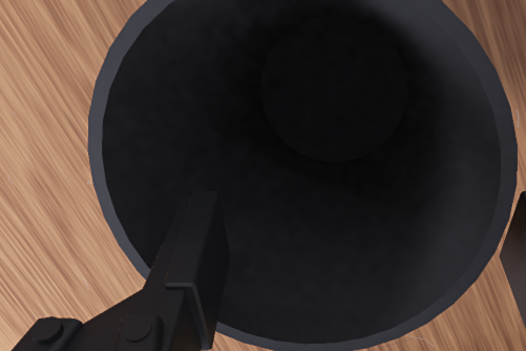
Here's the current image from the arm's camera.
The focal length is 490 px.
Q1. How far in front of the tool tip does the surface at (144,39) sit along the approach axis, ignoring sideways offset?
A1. ~0.6cm

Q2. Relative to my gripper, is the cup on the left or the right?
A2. left

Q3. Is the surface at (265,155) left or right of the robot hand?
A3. left

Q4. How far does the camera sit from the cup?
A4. ~19.0cm

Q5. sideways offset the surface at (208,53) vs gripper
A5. left by 4.0cm

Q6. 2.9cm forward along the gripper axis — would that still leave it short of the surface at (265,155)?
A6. yes

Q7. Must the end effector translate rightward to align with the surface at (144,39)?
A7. no

